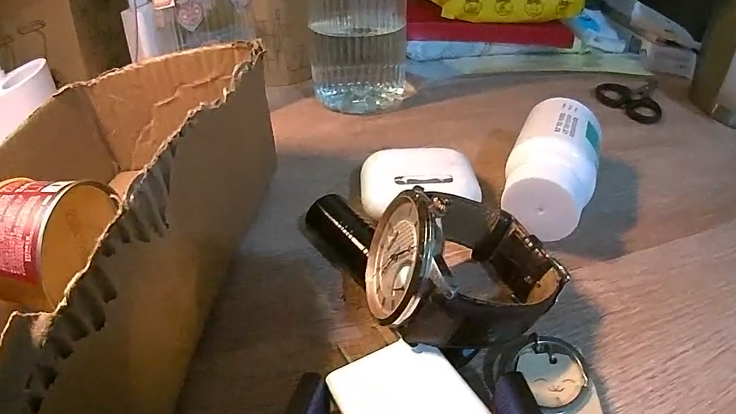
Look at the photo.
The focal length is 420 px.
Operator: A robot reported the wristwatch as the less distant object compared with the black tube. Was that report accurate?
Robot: Yes.
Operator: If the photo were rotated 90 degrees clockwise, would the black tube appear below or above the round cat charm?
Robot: Above.
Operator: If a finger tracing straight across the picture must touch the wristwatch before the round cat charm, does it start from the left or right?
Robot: Left.
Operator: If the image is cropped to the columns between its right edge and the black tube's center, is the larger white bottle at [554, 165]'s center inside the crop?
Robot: Yes.
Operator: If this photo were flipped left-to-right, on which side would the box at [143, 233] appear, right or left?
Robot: Right.
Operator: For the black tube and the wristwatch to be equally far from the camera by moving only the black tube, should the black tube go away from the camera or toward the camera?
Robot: Toward the camera.
